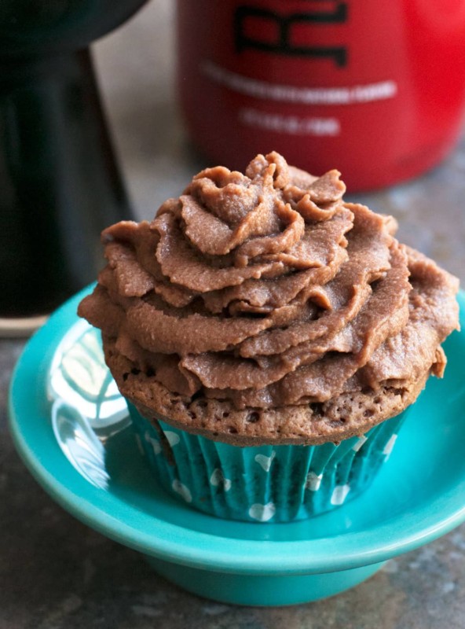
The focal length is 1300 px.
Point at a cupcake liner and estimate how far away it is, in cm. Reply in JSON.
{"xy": [262, 470], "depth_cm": 28.9}
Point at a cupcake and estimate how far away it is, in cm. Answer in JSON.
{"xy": [267, 338], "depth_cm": 27.2}
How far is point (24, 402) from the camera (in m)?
0.304
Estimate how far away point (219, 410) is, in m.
0.275
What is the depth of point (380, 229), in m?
0.290
